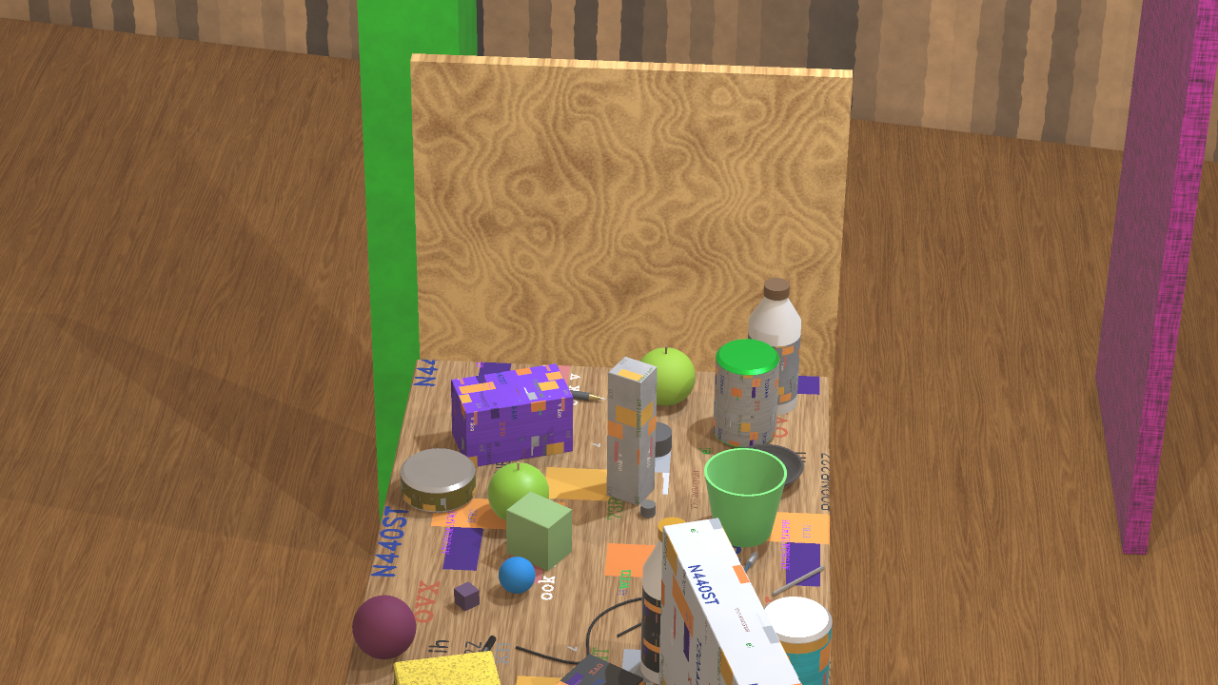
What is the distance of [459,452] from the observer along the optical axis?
10.337 ft

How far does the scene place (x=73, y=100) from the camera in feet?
19.209

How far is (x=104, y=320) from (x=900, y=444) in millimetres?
1496

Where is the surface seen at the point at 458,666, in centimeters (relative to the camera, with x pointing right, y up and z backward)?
(-15.5, -33.4, -284.1)

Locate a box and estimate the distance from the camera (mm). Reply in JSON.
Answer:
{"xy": [512, 415], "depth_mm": 3163}

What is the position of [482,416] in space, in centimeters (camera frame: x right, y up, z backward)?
(-14.4, -8.4, -315.1)

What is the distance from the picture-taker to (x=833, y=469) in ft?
15.574

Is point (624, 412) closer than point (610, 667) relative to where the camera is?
No

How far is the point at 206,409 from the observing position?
488.2cm

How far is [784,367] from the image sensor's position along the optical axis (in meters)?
3.247

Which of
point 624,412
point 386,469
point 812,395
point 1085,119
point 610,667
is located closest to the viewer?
point 610,667

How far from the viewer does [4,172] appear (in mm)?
5590

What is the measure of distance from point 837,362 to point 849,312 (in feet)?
0.578

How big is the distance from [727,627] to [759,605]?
0.153ft

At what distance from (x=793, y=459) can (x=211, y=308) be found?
7.248 feet

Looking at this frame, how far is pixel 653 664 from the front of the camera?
285.3 cm

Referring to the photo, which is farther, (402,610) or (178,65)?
(178,65)

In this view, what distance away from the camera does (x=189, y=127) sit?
18.899 feet
